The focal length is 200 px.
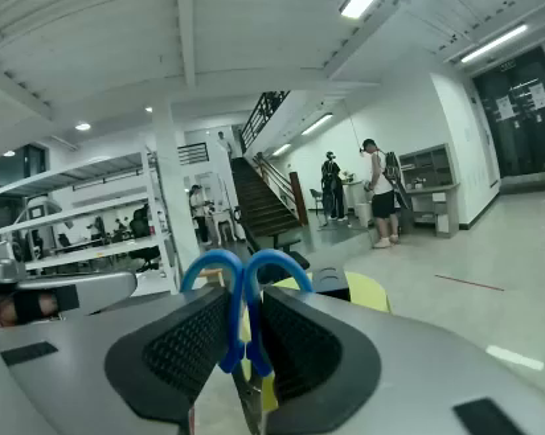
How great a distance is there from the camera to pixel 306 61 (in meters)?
2.111

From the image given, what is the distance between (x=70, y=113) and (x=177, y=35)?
1.642 m

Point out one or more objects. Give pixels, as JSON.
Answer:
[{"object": "scissors", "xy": [242, 323]}]

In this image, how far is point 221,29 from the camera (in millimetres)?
1285

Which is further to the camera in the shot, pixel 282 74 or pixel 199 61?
pixel 282 74

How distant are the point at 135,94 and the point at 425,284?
3.576 meters

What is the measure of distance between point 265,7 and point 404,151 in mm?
2883

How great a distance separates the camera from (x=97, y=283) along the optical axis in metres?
0.124

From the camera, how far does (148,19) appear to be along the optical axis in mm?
907

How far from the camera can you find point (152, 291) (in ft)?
4.704

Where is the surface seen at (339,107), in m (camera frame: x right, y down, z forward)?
(1.489, -2.303, 3.788)

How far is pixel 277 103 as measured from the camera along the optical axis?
4040 mm

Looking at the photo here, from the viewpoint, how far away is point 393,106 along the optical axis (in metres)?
2.729

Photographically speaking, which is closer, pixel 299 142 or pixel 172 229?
pixel 172 229

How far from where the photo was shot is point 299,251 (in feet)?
9.146

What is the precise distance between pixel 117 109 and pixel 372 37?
9.719ft

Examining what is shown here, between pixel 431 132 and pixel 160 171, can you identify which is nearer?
pixel 160 171

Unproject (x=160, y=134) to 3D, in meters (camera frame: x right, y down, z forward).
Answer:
(-1.183, -0.864, 1.780)
